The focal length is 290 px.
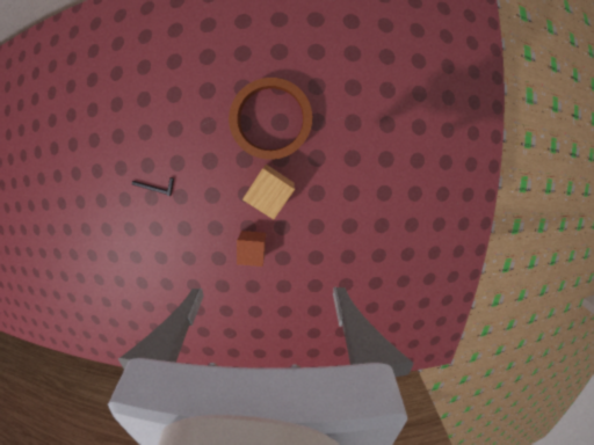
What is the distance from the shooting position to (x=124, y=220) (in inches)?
14.45

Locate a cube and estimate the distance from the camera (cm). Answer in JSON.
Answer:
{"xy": [269, 191], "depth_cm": 31.8}

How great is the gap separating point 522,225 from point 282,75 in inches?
68.83

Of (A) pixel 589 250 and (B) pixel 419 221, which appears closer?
(B) pixel 419 221

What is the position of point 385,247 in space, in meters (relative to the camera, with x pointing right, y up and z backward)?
(0.124, -0.035, -0.389)

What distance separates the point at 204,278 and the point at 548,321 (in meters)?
2.67

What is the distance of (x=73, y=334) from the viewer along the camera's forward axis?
17.29 inches

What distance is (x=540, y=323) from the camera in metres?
1.65

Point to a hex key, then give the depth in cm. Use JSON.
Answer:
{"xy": [156, 188], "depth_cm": 34.9}

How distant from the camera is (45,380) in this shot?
50.5 centimetres

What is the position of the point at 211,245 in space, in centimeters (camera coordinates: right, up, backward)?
(-11.7, -3.1, -38.1)

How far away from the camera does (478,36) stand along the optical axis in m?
0.29

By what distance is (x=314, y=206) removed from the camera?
14.49 inches

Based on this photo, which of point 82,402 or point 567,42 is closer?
point 82,402

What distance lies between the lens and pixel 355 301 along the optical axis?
1.364 ft

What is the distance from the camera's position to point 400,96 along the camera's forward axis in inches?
12.79

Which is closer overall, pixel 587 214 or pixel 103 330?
pixel 103 330

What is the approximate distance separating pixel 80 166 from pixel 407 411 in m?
0.80

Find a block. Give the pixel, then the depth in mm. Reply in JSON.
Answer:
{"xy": [251, 248], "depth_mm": 348}

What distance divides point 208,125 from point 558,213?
2.11 meters
